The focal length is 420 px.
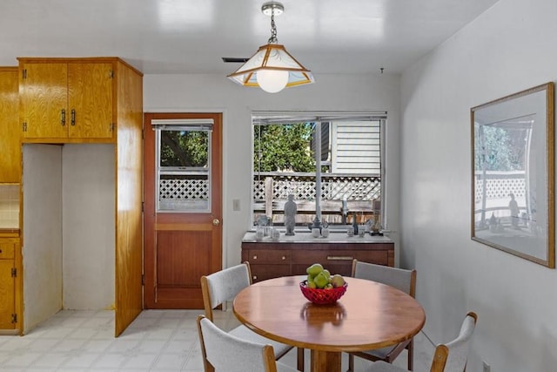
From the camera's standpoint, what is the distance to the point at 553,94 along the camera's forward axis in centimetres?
189

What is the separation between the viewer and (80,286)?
4301mm

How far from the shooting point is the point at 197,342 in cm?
347

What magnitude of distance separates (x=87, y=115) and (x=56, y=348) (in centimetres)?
193

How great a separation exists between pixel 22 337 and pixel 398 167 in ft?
12.5

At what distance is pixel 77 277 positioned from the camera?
14.1ft

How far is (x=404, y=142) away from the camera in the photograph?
13.6ft

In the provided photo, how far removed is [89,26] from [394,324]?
2.69m

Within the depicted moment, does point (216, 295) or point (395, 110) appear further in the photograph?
point (395, 110)

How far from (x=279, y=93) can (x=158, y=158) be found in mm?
1420

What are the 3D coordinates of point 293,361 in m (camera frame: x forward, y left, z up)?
(3.15, -0.11, -1.32)

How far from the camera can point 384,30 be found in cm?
294

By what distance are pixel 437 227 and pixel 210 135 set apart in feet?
7.81

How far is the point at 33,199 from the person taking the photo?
378cm

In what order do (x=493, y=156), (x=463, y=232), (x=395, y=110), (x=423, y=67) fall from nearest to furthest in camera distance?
(x=493, y=156) < (x=463, y=232) < (x=423, y=67) < (x=395, y=110)

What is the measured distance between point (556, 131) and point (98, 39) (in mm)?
3019

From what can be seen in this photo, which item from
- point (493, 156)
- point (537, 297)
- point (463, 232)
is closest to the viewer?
point (537, 297)

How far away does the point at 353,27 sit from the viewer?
2867 millimetres

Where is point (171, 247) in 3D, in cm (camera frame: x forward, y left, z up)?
(431, 110, -64)

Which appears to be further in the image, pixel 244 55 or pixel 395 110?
pixel 395 110

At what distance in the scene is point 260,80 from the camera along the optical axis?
2.21 metres

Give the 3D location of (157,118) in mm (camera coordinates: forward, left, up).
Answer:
(4309, 1250, 699)

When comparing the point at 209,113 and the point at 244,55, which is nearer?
the point at 244,55
